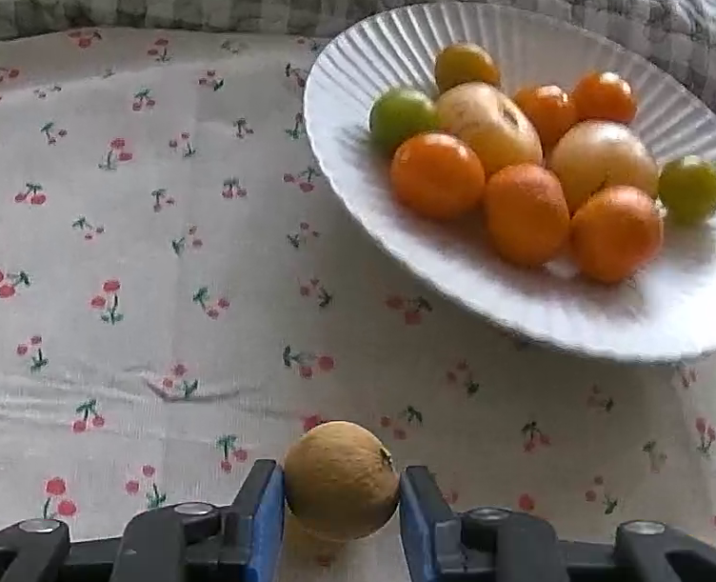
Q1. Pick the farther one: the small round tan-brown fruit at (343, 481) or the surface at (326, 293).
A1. The surface at (326, 293)

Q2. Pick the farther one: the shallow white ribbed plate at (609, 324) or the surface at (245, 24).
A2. The surface at (245, 24)

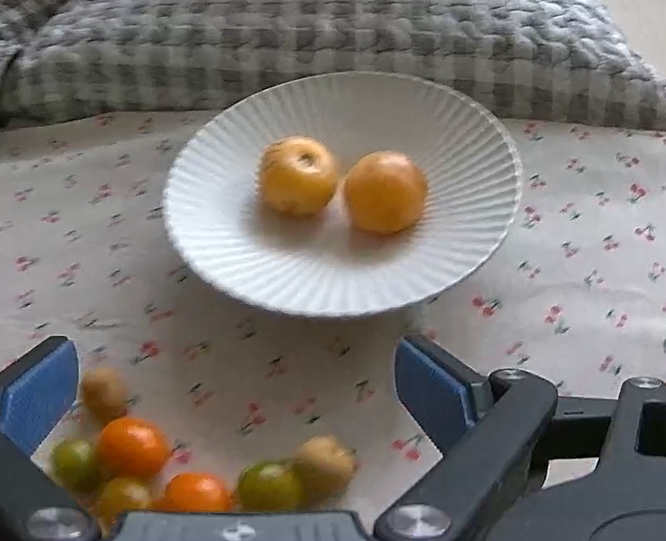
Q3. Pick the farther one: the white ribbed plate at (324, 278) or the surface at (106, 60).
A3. The surface at (106, 60)

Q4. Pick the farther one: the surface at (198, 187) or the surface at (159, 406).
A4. The surface at (198, 187)

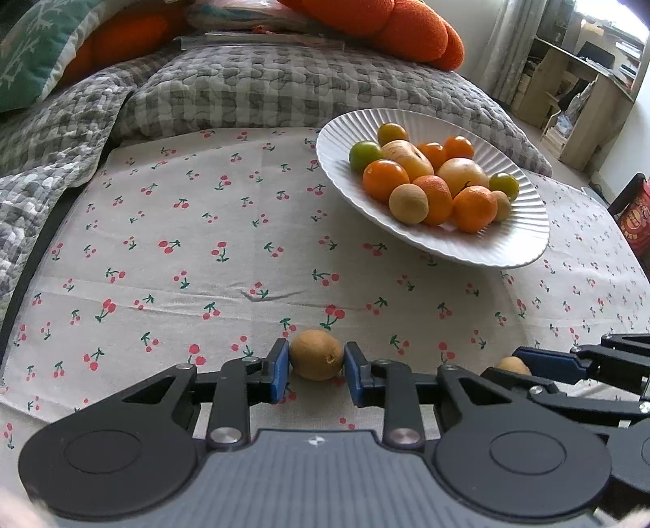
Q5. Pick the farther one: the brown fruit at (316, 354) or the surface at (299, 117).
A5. The surface at (299, 117)

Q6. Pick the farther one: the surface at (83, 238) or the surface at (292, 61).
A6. The surface at (292, 61)

